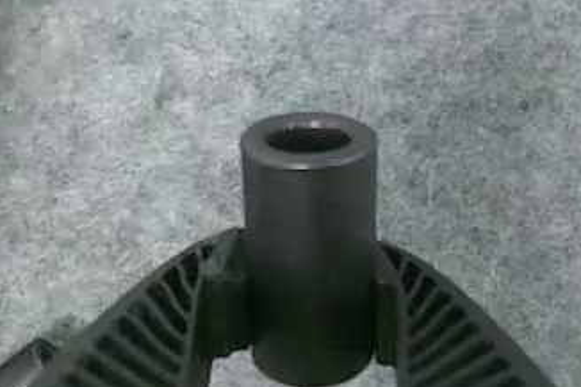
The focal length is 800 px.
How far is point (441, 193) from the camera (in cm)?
22.9
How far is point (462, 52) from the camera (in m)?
0.243
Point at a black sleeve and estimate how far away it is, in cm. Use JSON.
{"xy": [309, 200], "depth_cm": 11.0}
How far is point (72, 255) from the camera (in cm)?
23.4
